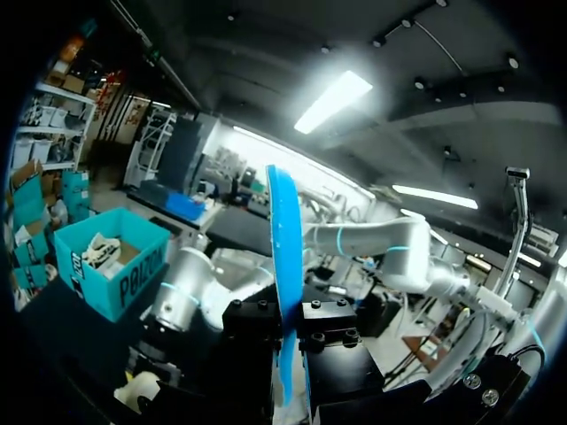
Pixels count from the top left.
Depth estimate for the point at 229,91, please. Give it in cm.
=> From where the picture was taken, the point at 229,91 is about 381.0 centimetres away.
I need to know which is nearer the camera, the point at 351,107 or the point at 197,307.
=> Comparing how far the point at 351,107 and the point at 197,307 are from the camera, the nearer is the point at 197,307.
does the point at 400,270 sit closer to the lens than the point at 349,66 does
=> Yes
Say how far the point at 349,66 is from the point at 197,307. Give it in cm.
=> A straight line from the point at 349,66 to the point at 197,307 would be 282.9 centimetres long.
